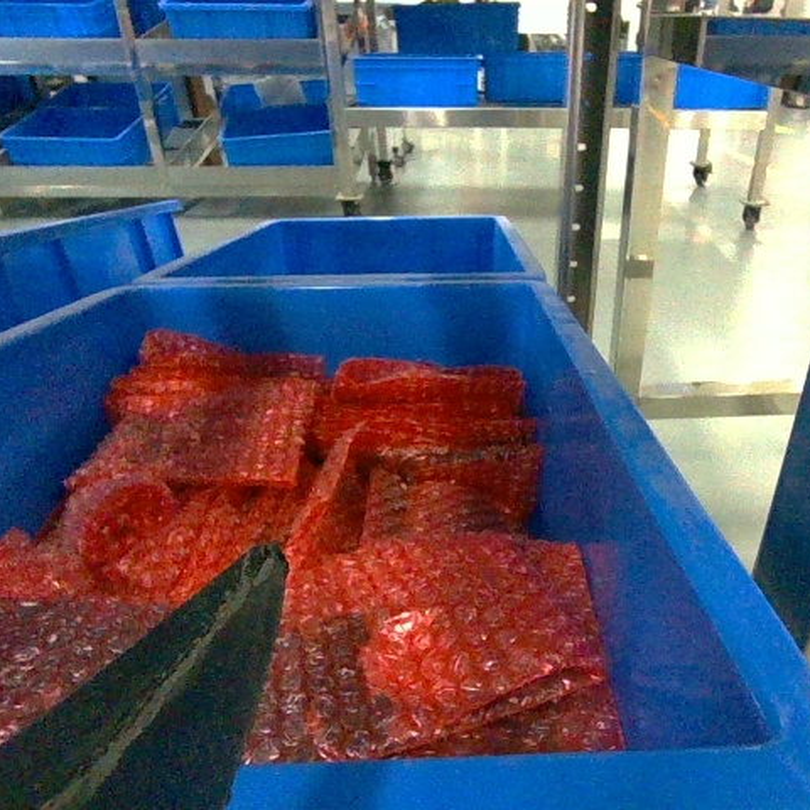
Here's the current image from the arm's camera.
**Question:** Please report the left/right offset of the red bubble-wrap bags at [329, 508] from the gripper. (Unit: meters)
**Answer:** Left 0.098 m

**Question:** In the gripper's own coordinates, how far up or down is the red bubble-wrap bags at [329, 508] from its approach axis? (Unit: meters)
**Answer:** Down 0.148 m

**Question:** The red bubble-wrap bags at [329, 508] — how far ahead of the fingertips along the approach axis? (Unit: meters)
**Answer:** 0.206 m

